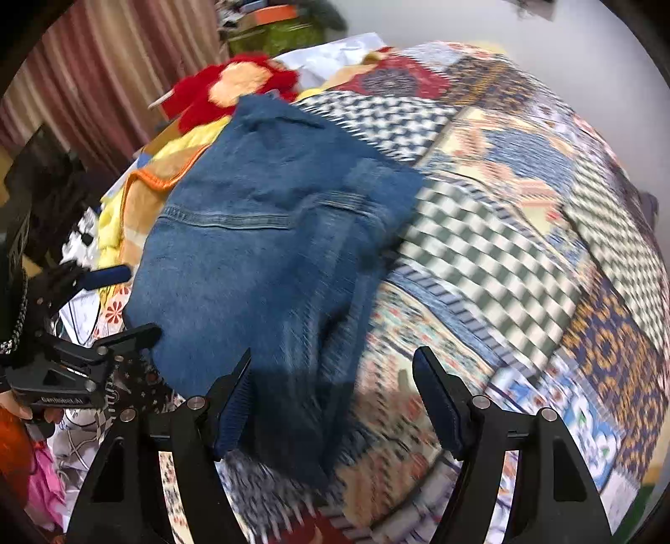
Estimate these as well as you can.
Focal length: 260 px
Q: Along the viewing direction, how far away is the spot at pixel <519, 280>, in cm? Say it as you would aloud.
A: Sixteen centimetres
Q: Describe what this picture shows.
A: Black robotic grippers reach over a folded blue denim garment lying on a colourful patchwork-print cover, with a pile of other fabrics and a striped curtain behind.
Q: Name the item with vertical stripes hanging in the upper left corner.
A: A curtain
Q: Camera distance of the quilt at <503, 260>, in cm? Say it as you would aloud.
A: Seventeen centimetres
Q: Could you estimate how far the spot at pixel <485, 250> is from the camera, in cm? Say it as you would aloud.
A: Eighteen centimetres
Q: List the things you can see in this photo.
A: A folded denim garment, a patchwork-print cover, black gripper jaws, a striped curtain, a fluffy red item and a pile of other colourful fabrics are in view.
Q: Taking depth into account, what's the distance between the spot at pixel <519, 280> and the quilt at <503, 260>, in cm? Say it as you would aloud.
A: Two centimetres
